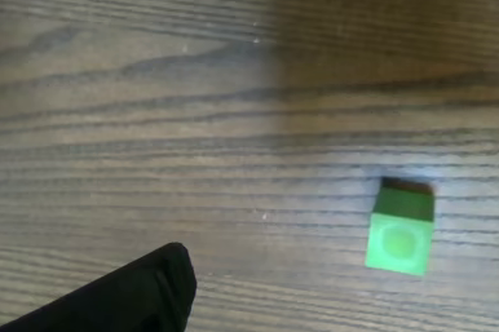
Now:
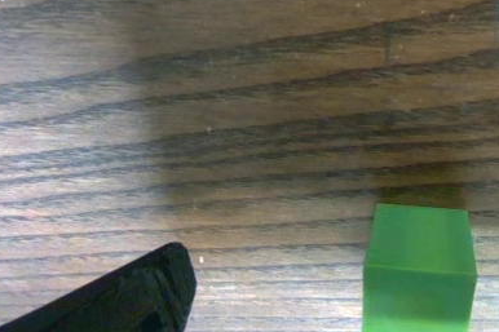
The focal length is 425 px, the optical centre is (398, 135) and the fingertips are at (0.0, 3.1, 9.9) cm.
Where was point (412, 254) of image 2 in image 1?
[400, 211]
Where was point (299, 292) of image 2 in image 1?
[324, 244]
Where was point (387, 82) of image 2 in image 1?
[393, 115]
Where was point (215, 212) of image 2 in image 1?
[279, 185]
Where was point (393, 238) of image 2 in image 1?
[389, 203]
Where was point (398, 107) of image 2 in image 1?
[398, 129]
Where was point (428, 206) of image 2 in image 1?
[411, 190]
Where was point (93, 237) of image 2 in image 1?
[198, 196]
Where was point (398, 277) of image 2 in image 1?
[391, 222]
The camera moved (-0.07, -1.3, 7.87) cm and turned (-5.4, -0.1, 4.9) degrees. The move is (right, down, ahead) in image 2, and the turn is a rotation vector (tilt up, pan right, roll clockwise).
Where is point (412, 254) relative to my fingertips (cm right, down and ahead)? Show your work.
Match in image 1: (400, 211)
Lens distortion: small
Corrected for the turn = (400, 211) rotated by (5.4, 0.1, -4.9) degrees = (405, 170)
Disparity in y = 170 - 254 = -84 px
Pixels from centre = 170 - 135 = 35 px
Depth = (focal length × move down - pixels from centre × move ahead) / disparity = (425 × (-1.3) - 35 × 7.87) / (-84) = (-552.5 - 275.45) / (-84) = -827.95 / (-84) = 9.9 cm
Right of the camera = (x - centre x) × depth / focal length = (412 - 398) × 9.9 / 425 = 0.3 cm
Down from the camera = (y - centre y) × depth / focal length = (254 - 135) × 9.9 / 425 = 2.8 cm
Offset = (right, down, depth) - fingertips = (0.3, 2.8, 9.9) - (0.0, 3.1, 9.9) = (0.3, -0.3, 0.0) cm
Would the fingertips close on that exact spot? yes
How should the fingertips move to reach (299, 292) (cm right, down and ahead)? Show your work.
Match in image 1: (324, 244)
Lens distortion: small
Corrected for the turn = (324, 244) rotated by (5.4, 0.1, -4.9) degrees = (334, 208)
Disparity in y = 208 - 292 = -84 px
Pixels from centre = 208 - 135 = 73 px
Depth = (focal length × move down - pixels from centre × move ahead) / disparity = (425 × (-1.3) - 73 × 7.87) / (-84) = (-552.5 - 574.51) / (-84) = -1127.01 / (-84) = 13.4 cm
Right of the camera = (x - centre x) × depth / focal length = (299 - 398) × 13.4 / 425 = -3.1 cm
Down from the camera = (y - centre y) × depth / focal length = (292 - 135) × 13.4 / 425 = 5.0 cm
Offset = (right, down, depth) - fingertips = (-3.1, 5.0, 13.4) - (0.0, 3.1, 9.9) = (-3.1, 1.9, 3.5) cm
Would the fingertips close on that exact spot? no
